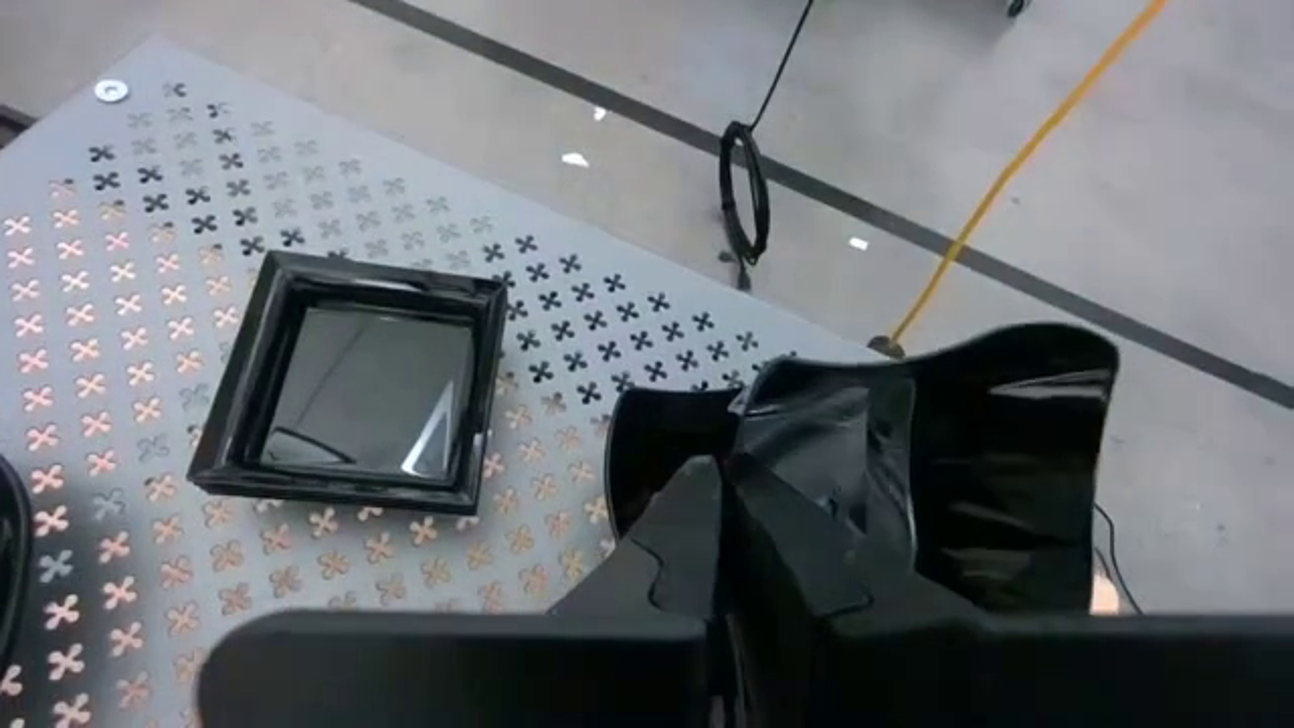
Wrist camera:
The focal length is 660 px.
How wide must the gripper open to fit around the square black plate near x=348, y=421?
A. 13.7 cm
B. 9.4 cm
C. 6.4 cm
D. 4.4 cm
C. 6.4 cm

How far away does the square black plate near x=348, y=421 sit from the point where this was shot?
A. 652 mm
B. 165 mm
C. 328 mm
B. 165 mm

